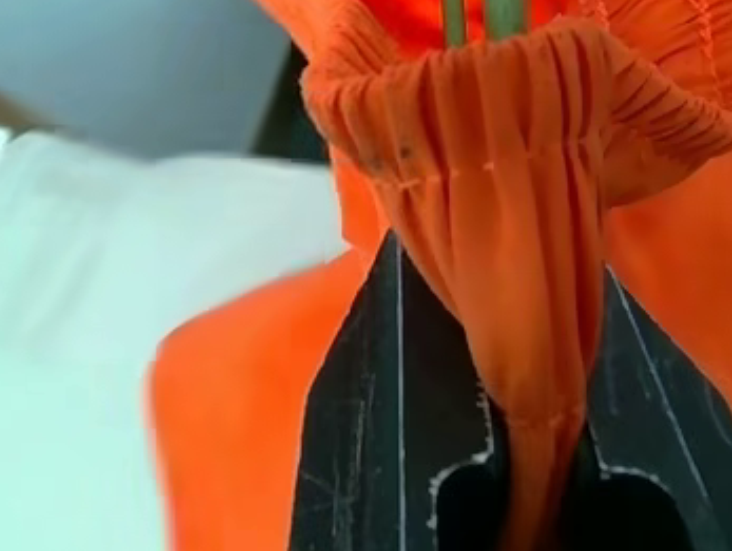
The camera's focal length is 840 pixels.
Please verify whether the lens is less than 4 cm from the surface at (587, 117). No
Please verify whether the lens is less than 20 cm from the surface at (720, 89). Yes
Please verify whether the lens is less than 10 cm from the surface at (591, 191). Yes
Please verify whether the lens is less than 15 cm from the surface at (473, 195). Yes
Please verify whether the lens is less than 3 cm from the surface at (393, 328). No
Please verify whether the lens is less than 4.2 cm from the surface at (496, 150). No
